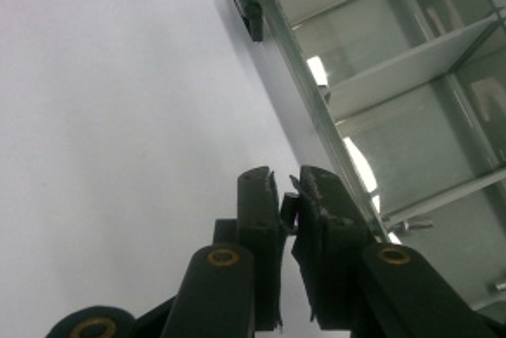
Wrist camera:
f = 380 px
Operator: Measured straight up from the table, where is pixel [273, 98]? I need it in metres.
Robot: It's 0.000 m up.
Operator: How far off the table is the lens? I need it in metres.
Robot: It's 0.165 m up.
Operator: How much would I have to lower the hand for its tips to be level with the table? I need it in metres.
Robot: The tips are 0.052 m up.
